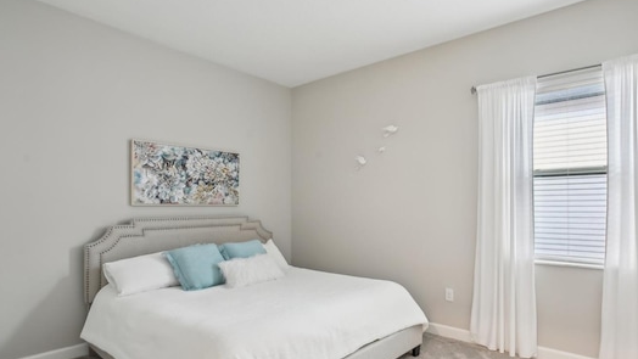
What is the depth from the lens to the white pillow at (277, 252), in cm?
382.7
